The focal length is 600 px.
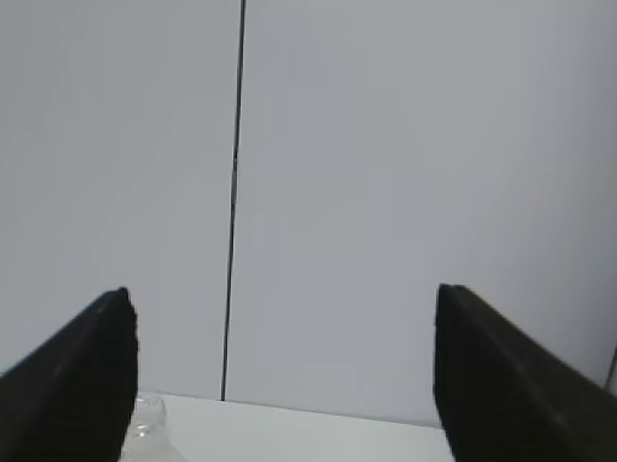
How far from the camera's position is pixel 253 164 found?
0.554m

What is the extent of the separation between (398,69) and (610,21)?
0.576 feet

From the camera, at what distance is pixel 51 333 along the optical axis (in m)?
0.634

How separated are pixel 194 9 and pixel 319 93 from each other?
129 mm

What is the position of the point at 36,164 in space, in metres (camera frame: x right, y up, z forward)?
(-0.259, 0.063, 0.562)

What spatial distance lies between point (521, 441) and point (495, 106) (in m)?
0.485

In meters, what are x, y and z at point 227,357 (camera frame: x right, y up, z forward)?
(-0.085, -0.133, 0.637)

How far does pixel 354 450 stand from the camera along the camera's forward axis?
0.606 meters

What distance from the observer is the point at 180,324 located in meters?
0.622

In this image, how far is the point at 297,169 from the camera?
1.821ft

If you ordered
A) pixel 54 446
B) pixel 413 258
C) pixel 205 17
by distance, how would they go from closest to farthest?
pixel 54 446, pixel 205 17, pixel 413 258

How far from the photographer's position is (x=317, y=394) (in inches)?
25.52

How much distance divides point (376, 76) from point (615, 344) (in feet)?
1.176

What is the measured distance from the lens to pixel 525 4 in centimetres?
49.7

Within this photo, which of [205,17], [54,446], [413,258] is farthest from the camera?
[413,258]

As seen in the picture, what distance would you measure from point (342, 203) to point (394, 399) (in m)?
0.225

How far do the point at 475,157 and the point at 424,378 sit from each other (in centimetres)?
23.9

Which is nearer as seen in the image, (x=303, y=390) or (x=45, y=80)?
(x=45, y=80)

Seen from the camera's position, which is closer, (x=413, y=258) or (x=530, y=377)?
(x=530, y=377)

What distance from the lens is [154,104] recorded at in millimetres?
536

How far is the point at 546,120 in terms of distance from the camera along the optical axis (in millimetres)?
533

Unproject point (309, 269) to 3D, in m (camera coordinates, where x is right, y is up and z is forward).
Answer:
(0.001, -0.038, 0.594)

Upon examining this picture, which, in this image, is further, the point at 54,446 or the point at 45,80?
the point at 45,80
